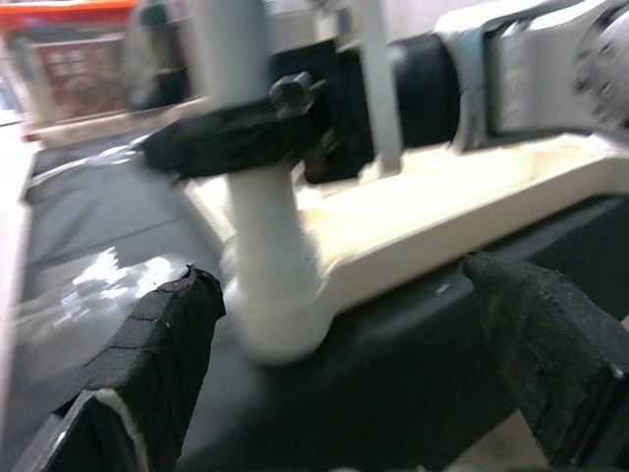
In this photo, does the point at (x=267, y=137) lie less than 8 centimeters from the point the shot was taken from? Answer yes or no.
No
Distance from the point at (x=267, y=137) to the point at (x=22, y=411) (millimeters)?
That's roughly 207 millimeters.
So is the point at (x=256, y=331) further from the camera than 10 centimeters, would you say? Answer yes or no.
Yes
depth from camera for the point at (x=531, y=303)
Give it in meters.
Maybe 0.079 meters.
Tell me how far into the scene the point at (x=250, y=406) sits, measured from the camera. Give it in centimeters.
About 21.0 centimeters.
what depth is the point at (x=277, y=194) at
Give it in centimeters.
Around 18.1 centimeters.
